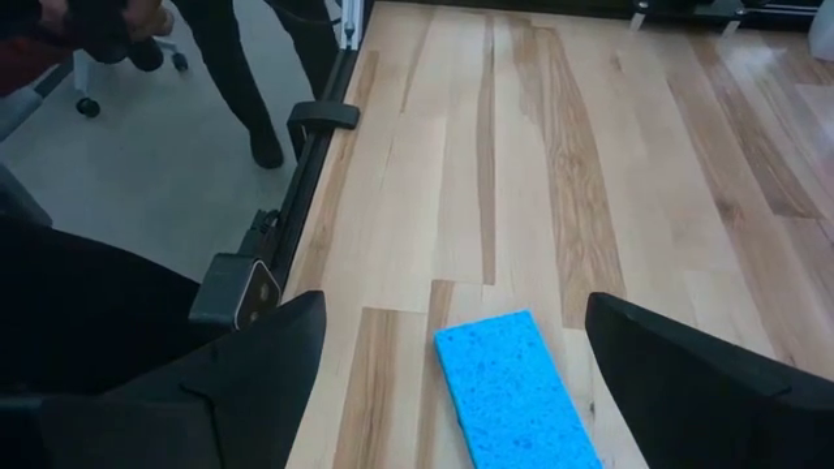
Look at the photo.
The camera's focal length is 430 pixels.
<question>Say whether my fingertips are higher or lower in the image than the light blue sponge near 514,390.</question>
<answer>higher</answer>
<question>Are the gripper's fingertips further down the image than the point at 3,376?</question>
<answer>no</answer>
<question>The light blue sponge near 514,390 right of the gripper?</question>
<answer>yes</answer>
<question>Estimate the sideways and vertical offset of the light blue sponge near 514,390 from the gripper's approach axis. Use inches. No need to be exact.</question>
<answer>right: 2 inches; down: 4 inches</answer>
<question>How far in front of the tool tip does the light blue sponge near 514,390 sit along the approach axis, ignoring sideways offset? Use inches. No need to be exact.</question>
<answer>4 inches</answer>
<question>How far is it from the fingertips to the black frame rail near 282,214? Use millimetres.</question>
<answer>252 millimetres</answer>
